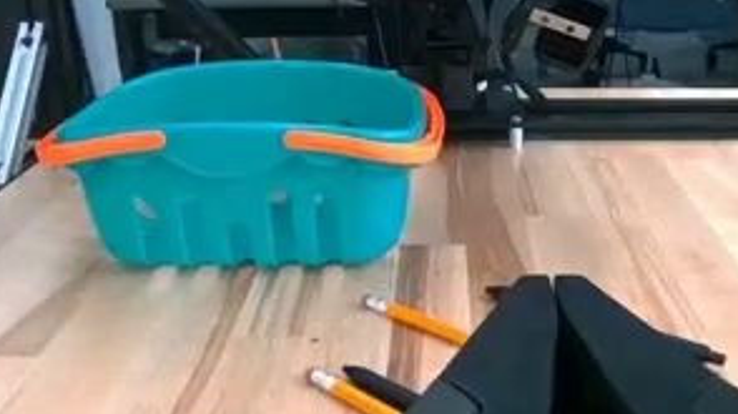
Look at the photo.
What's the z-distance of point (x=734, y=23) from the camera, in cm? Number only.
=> 317.4
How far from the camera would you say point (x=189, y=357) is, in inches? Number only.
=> 17.5
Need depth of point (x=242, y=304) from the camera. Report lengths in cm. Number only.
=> 49.3
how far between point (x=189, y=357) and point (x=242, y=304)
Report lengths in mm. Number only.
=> 57
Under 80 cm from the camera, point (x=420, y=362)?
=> Yep.
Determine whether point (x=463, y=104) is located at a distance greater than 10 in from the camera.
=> Yep.
